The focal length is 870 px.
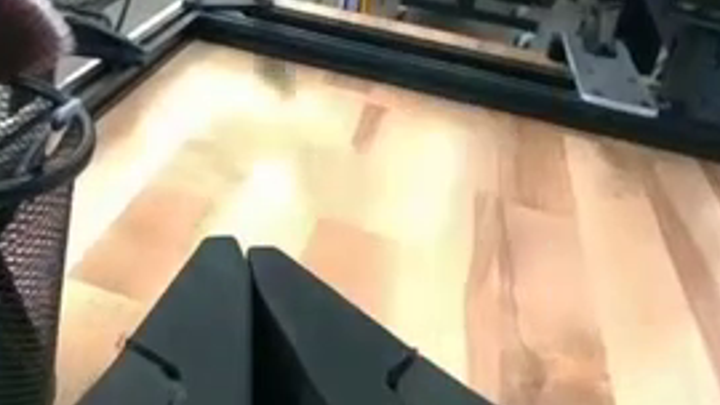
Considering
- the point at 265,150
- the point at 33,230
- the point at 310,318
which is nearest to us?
the point at 310,318

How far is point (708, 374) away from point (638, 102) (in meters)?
0.29

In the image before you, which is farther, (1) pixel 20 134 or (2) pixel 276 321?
(1) pixel 20 134

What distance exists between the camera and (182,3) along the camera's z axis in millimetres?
643

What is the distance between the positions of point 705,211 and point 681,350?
0.548ft

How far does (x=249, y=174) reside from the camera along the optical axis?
462 mm

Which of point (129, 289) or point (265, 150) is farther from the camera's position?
point (265, 150)

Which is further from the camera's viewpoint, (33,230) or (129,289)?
(129,289)

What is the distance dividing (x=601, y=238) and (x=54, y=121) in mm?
322

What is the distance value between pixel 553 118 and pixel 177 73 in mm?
263

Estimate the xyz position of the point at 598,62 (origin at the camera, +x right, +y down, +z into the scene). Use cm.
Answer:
(18.0, -11.1, 71.7)

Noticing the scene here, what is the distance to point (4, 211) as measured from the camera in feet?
0.71

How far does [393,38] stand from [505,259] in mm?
283

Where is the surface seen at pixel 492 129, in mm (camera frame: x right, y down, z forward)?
(84, -50, 602)

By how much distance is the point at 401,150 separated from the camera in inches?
21.14

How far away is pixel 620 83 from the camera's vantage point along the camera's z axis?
2.216 ft

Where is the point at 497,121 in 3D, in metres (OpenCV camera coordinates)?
(0.090, -0.057, 0.620)

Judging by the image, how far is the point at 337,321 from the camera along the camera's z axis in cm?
8.5

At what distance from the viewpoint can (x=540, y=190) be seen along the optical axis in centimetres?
52.9

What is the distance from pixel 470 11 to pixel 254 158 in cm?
329.7

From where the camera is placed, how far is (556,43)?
2.552 ft

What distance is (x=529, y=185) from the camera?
534 mm

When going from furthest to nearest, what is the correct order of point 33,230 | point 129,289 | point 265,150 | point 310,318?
point 265,150 > point 129,289 > point 33,230 > point 310,318
